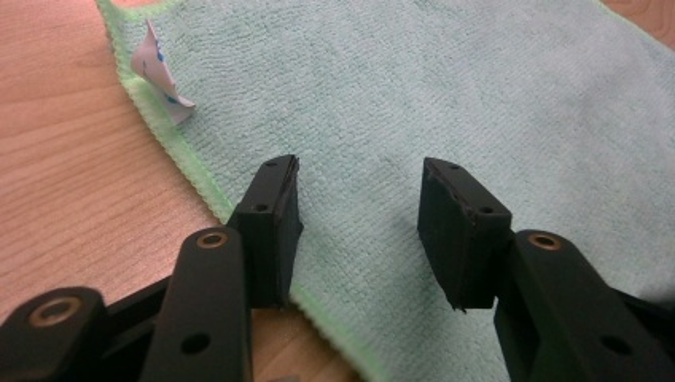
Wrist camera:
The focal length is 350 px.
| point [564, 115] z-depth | 6.4 in. |
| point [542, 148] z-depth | 5.7 in. |
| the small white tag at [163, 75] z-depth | 3.8 in. |
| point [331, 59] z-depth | 5.3 in. |
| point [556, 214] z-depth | 5.0 in. |
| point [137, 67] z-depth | 4.0 in. |
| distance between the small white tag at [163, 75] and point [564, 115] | 6.6 in. |
